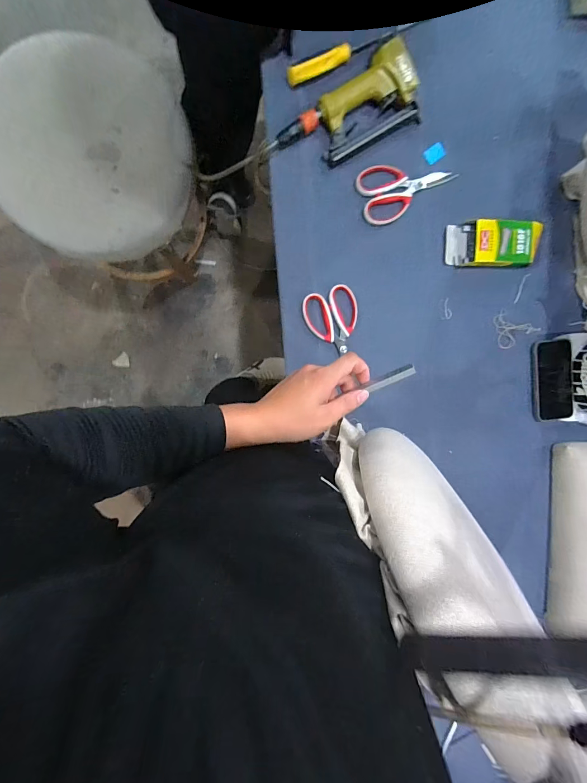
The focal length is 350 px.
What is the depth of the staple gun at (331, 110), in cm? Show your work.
Edge pixels: (279, 147), (403, 39)
True span parallel to the image plane ≈ 28.4 cm
Span in the image = √((403 - 279)² + (147 - 39)²) = 164 px
Depth = focal length × true span / span in the image = 350 × 28.4 / 164 = 60.6 cm
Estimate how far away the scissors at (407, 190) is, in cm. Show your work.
Edge pixels: (368, 224), (442, 171)
True span parallel to the image plane ≈ 16.7 cm
Span in the image = √((442 - 368)² + (224 - 171)²) = 91 px
Depth = focal length × true span / span in the image = 350 × 16.7 / 91 = 64.2 cm
